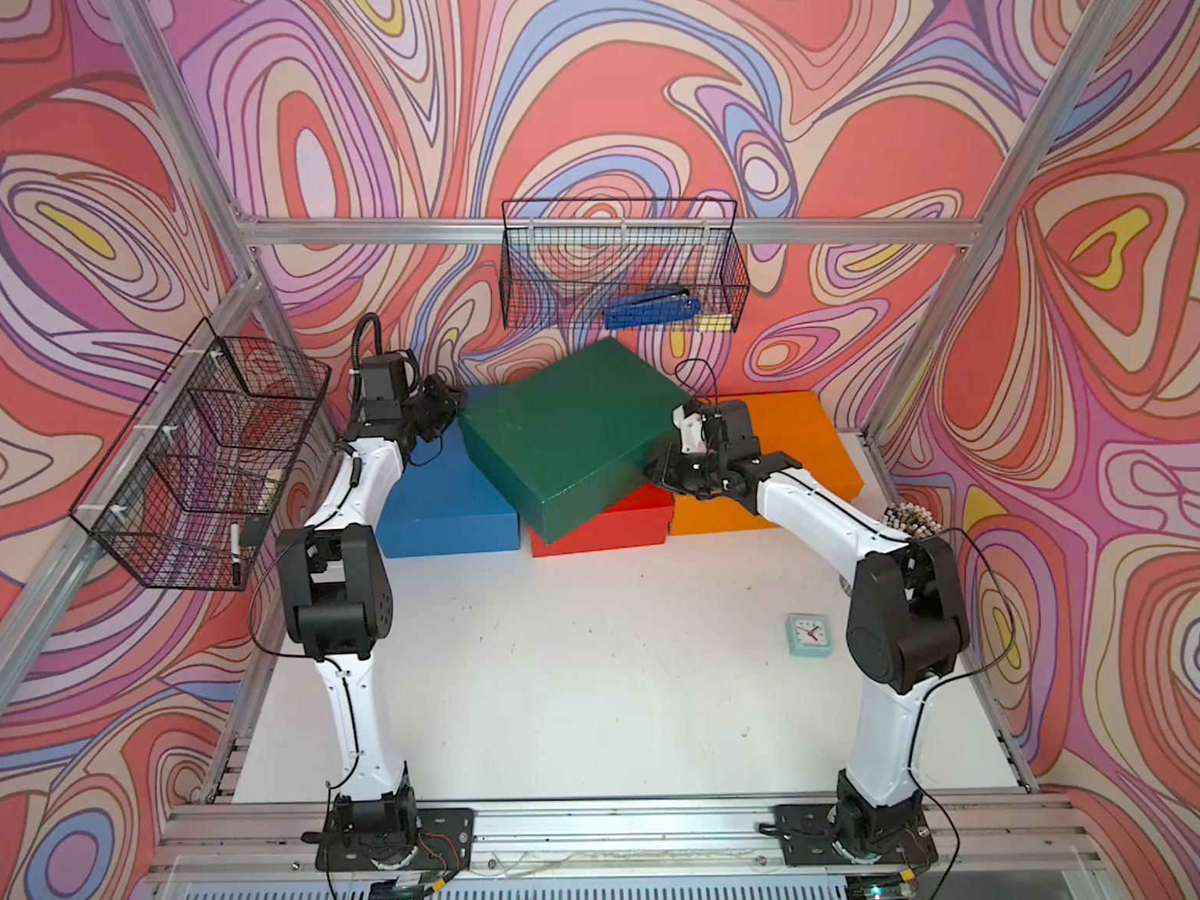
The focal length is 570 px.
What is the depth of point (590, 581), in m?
1.010
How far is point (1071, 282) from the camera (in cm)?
76.6
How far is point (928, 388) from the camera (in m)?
1.086
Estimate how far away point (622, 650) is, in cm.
92.1
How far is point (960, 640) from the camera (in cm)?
53.9
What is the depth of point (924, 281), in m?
1.000
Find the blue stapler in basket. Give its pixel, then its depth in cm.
(655, 307), 83.1 cm
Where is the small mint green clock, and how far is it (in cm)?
(809, 640), 91.1 cm
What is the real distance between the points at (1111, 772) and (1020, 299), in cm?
65.8
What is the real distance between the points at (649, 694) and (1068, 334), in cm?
77.5
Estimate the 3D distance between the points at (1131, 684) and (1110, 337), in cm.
42.5
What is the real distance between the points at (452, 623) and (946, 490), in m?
0.910
